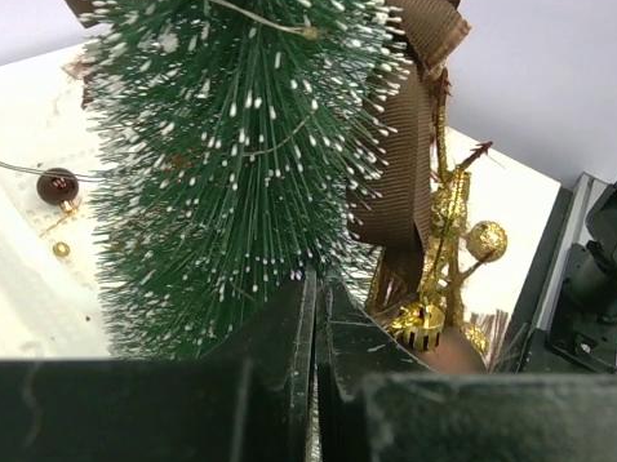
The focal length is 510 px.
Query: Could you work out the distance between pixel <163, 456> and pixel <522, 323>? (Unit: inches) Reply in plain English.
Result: roughly 22.3 inches
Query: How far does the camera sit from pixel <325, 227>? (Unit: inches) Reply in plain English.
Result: 6.2 inches.
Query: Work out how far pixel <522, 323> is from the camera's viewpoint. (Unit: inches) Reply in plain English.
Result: It's about 21.2 inches away.
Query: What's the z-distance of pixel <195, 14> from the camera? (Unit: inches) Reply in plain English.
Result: Close to 5.0 inches.
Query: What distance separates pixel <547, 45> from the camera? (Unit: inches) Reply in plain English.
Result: 28.9 inches or so.
